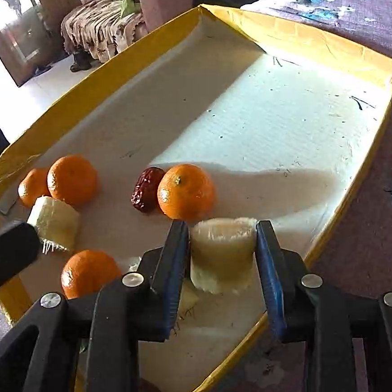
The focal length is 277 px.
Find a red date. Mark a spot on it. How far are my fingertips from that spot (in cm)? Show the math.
Where the fingertips would meet: pixel (221, 232), depth ≈ 12.9 cm
Red date: pixel (146, 189), depth ≈ 16.7 cm
Ahead = object depth - fingertip depth = 16.7 - 12.9 = 3.8 cm
Right of the fingertips ≈ -4.7 cm
Down from the fingertips ≈ -1.6 cm
Distance = √(ahead² + right² + down²) = √(3.8² + (-4.7)² + (-1.6)²) = 6.3 cm
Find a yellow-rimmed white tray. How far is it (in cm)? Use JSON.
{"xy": [390, 98], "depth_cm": 15.6}
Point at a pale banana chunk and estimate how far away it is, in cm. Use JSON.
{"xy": [55, 223], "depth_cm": 14.9}
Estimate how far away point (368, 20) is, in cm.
30.3
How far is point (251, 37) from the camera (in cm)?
26.9
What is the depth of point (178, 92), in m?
0.25
